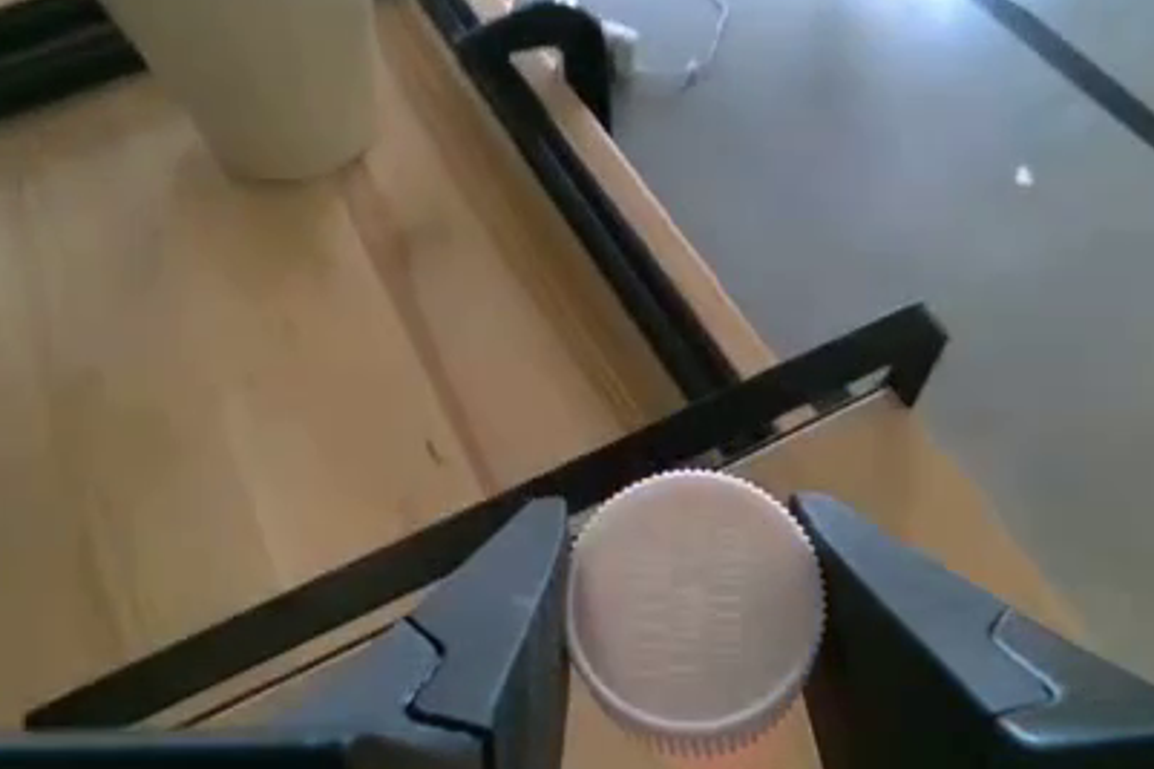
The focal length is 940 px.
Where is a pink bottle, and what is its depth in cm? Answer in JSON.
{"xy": [694, 603], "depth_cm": 8.9}
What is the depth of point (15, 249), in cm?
48.0
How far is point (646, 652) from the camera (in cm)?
8.7
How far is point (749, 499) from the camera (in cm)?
9.2
